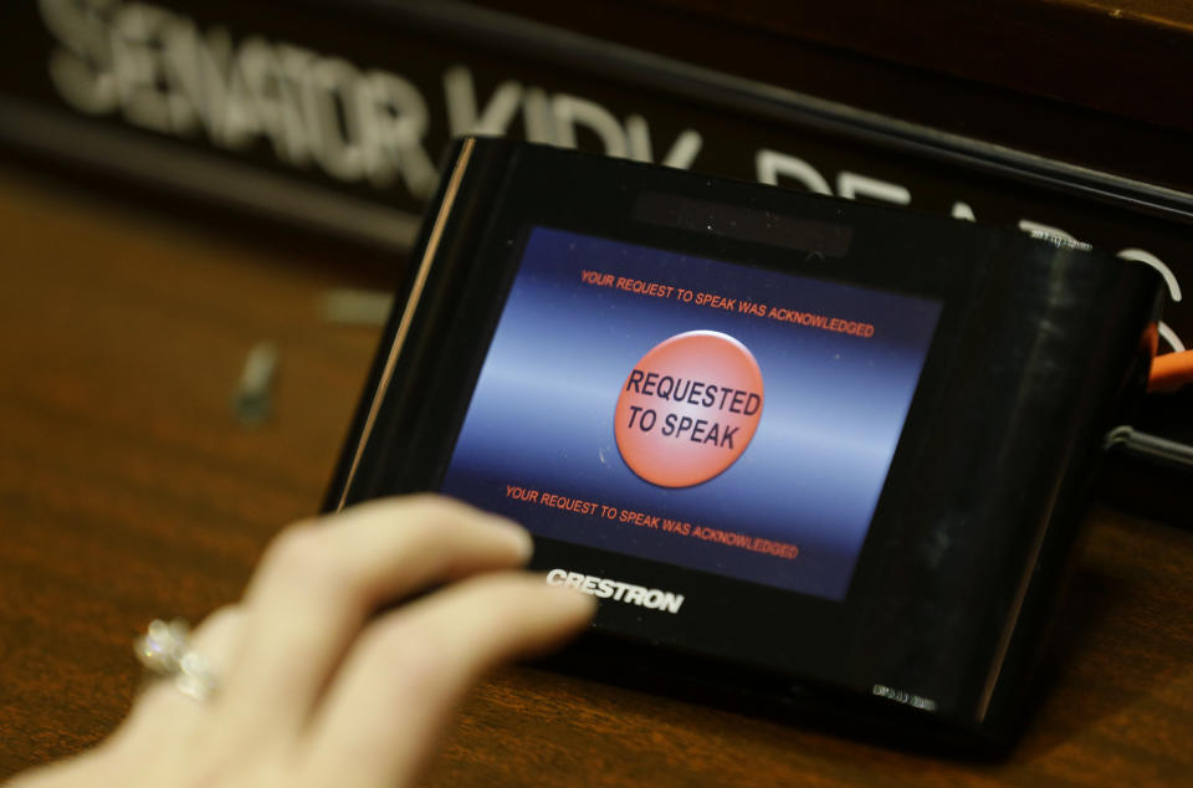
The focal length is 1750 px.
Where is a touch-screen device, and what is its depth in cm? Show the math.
Pixel: (762, 425)
Edge pixels: (395, 320), (1079, 518)
Size in the image = √((1079 - 395)² + (518 - 320)²) = 712 px
True size ≈ 13.7 cm
Depth = focal length · true size / size in the image = 1750 · 13.7 / 712 = 33.7 cm
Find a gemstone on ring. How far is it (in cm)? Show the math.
Pixel: (175, 658)
Edge pixels: (148, 630), (210, 696)
Size in the image = √((210 - 148)² + (696 - 630)²) = 91 px
True size ≈ 1.5 cm
Depth = focal length · true size / size in the image = 1750 · 1.5 / 91 = 28.8 cm
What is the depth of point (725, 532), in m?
0.333
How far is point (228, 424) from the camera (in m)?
0.458
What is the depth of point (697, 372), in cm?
34.4
